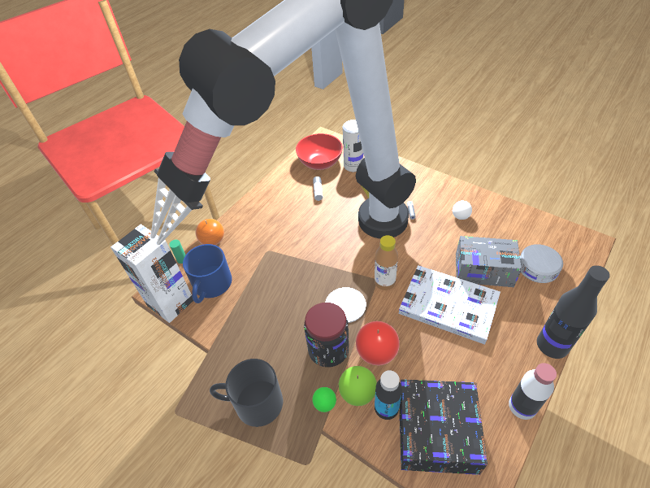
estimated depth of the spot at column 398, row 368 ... 89.9 centimeters
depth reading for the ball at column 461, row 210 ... 110.3 centimeters
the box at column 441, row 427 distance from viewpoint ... 76.4 centimeters
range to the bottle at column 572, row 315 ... 79.2 centimeters
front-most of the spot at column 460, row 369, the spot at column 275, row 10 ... The spot at column 275, row 10
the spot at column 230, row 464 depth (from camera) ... 137.5 centimeters
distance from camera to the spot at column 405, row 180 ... 100.1 centimeters
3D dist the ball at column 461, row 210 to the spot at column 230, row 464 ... 97.5 centimeters
